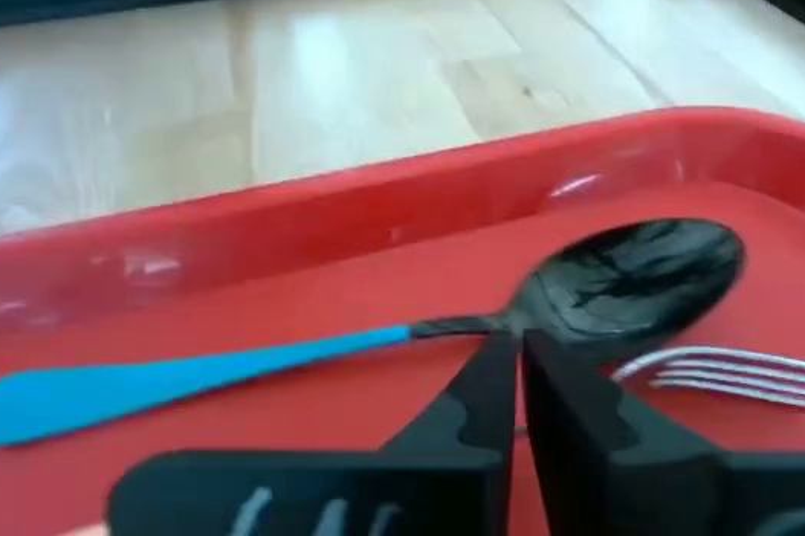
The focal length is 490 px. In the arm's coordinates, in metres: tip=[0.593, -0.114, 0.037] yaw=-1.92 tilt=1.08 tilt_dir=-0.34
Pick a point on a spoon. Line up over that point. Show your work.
Spoon: pixel (434, 330)
Spot straight below the gripper: (509, 405)
Gap right in the image ≈ -0.020 m
Gap up in the image ≈ 0.019 m
Image right, in the arm's axes = (cos(yaw), sin(yaw)) = (cos(-1.92), sin(-1.92)) = (-0.342, -0.940)
Image up, in the arm's axes = (-sin(yaw), cos(yaw)) = (0.940, -0.342)
Move = gap right * image right + gap up * image up = -0.020 * (-0.342, -0.940) + 0.019 * (0.940, -0.342) = (0.025, 0.012) m
New position = tip + move = (0.593, -0.114) + (0.025, 0.012) = (0.618, -0.102) m
Length of the move = sqrt(0.025^2 + 0.012^2) = 0.028 m
Already lined up (within 0.02 m)? 0.028 >= 0.02, so no
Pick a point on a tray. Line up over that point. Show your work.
Tray: pixel (359, 229)
Spot straight below the gripper: (509, 405)
Gap right in the image ≈ -0.046 m
Gap up in the image ≈ 0.056 m
Image right, in the arm's axes = (cos(yaw), sin(yaw)) = (cos(-1.92), sin(-1.92)) = (-0.342, -0.940)
Image up, in the arm's axes = (-sin(yaw), cos(yaw)) = (0.940, -0.342)
Move = gap right * image right + gap up * image up = -0.046 * (-0.342, -0.940) + 0.056 * (0.940, -0.342) = (0.068, 0.024) m
New position = tip + move = (0.593, -0.114) + (0.068, 0.024) = (0.661, -0.090) m
Length of the move = sqrt(0.068^2 + 0.024^2) = 0.072 m
Already lined up (within 0.02 m)? 0.072 >= 0.02, so no
